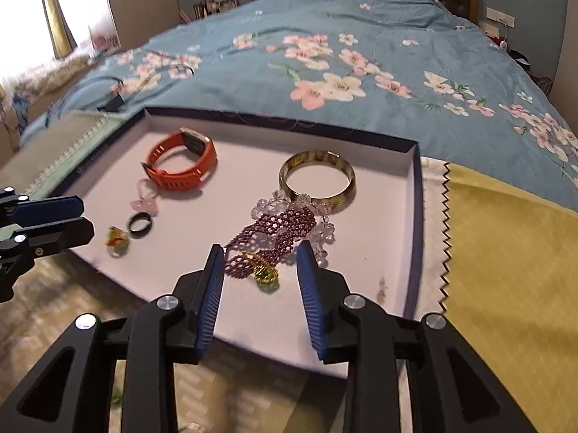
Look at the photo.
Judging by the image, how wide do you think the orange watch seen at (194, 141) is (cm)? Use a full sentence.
A gripper closing on the orange watch seen at (194, 141) needs an opening of about 6.2 cm.
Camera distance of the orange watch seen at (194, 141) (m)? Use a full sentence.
The orange watch seen at (194, 141) has a depth from the camera of 0.254 m.
